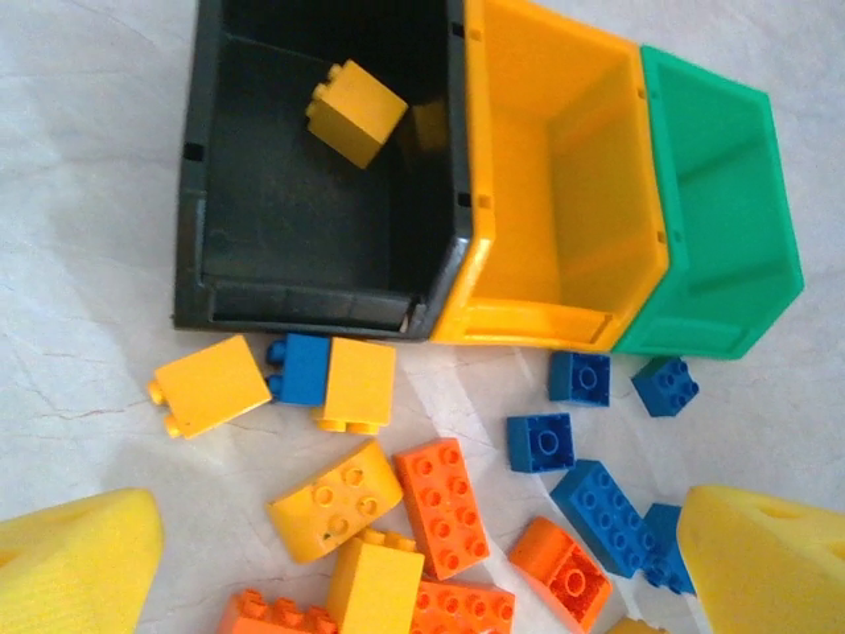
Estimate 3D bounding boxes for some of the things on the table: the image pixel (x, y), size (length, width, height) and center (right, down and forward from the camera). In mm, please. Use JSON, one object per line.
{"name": "blue toy block", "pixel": [536, 443], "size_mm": [35, 31, 23], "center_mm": [66, 73, 302]}
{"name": "blue toy block", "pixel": [617, 535], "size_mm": [68, 36, 23], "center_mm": [106, 121, 311]}

